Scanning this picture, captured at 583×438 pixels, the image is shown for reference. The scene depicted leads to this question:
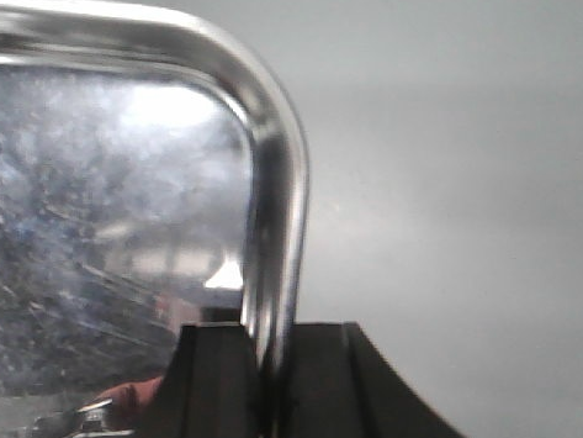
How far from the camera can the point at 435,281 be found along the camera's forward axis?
1103 mm

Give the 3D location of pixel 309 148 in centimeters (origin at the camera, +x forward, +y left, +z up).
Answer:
(88.5, -2.6, 10.2)

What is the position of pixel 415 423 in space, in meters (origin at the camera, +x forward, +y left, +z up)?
(0.084, -0.017, -0.027)

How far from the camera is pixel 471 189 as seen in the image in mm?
1162

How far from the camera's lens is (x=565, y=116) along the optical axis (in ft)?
3.933

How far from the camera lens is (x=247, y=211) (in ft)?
0.479

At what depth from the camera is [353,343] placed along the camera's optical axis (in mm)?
108

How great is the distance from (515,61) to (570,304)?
50.2 centimetres

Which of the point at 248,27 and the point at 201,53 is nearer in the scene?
the point at 201,53

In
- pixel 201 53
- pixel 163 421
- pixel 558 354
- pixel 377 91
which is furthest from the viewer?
pixel 377 91

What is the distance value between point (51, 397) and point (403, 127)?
1.141 m

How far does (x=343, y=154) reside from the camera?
1.222 m

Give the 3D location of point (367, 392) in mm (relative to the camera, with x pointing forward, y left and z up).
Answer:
(93, -11, -26)

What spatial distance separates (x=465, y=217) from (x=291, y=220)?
1.052 meters

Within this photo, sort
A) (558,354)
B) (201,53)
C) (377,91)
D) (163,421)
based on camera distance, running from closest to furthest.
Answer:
(163,421) < (201,53) < (558,354) < (377,91)

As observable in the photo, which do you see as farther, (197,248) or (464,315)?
(464,315)

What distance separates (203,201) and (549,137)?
116.5 cm

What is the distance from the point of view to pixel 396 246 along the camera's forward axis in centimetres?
113.6

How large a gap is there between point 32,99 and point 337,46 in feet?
4.077

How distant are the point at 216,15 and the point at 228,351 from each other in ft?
4.553

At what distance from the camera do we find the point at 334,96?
50.34 inches

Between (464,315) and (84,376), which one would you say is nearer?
(84,376)

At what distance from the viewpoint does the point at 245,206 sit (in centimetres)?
14.6
